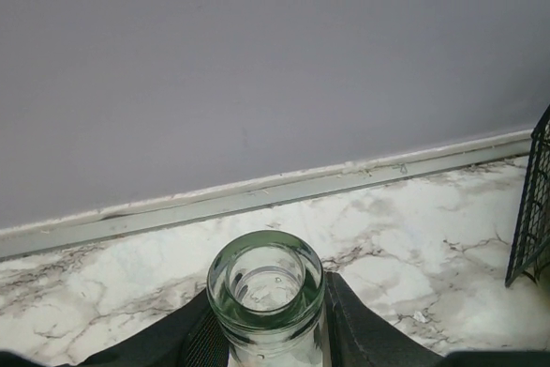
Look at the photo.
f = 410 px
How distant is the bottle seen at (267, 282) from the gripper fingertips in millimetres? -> 41
